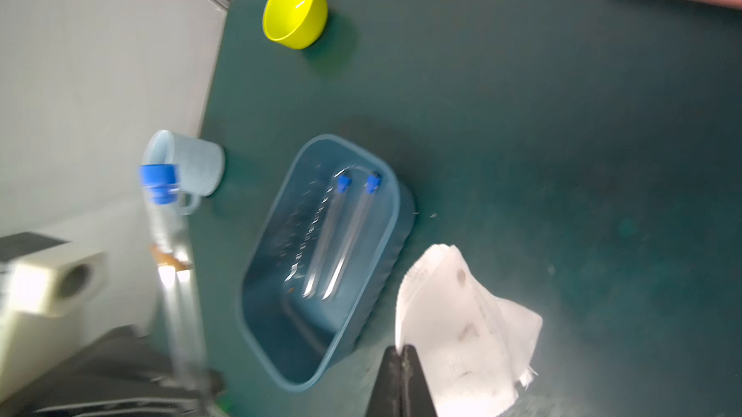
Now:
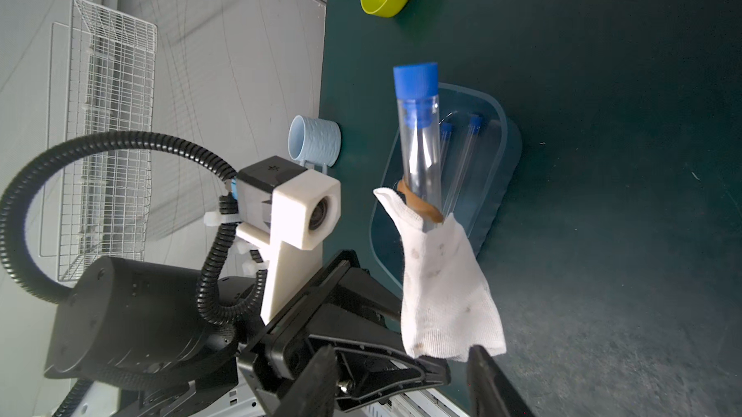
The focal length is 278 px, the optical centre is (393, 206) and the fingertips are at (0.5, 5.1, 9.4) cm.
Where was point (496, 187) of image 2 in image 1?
[385, 255]
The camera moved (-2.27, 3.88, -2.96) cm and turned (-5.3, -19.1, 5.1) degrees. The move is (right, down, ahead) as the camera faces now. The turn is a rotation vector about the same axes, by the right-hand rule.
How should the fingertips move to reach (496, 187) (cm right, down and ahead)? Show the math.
Same point in image 1: (385, 255)
Lens distortion: small, but non-square pixels can throw off triangulation
Depth by eye ~ 30.0 cm
Right of the camera ~ 11.1 cm
Down from the camera ~ -1.9 cm
From the fingertips = (right, down, depth) - fingertips = (11.1, -1.9, 30.0) - (0.5, 5.1, 9.4) = (10.6, -7.0, 20.6) cm
Between the fingers? no
